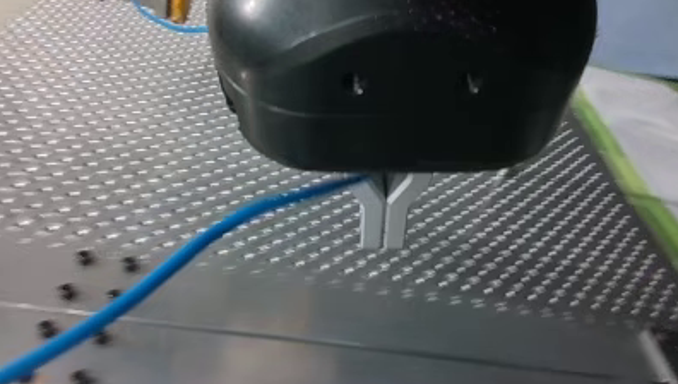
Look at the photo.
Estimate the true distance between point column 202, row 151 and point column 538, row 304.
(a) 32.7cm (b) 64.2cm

(a) 32.7cm

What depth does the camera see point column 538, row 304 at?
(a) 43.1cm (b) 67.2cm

(a) 43.1cm

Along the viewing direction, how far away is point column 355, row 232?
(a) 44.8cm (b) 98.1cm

(a) 44.8cm

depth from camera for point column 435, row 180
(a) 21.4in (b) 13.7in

(a) 21.4in

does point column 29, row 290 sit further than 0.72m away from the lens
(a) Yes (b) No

(b) No

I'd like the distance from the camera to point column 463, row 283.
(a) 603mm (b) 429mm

(b) 429mm

